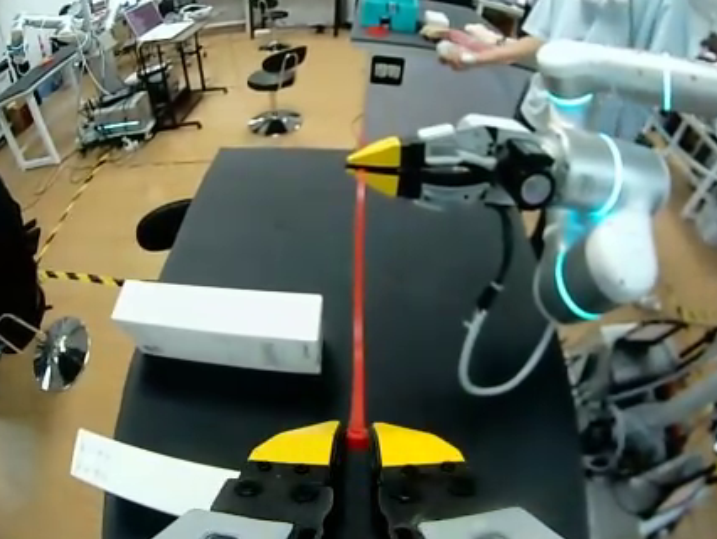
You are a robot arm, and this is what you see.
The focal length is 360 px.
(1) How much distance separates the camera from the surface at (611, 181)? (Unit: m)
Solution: That's 0.315 metres.
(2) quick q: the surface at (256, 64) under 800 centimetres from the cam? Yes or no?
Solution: Yes.
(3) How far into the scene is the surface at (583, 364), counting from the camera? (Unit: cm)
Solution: Close to 109.1 centimetres.
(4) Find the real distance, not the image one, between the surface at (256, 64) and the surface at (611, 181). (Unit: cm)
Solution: Around 359.0 centimetres, point to point.
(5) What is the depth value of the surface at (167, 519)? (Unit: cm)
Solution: Maybe 32.8 centimetres.
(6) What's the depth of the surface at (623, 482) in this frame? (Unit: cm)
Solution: 78.9 centimetres.
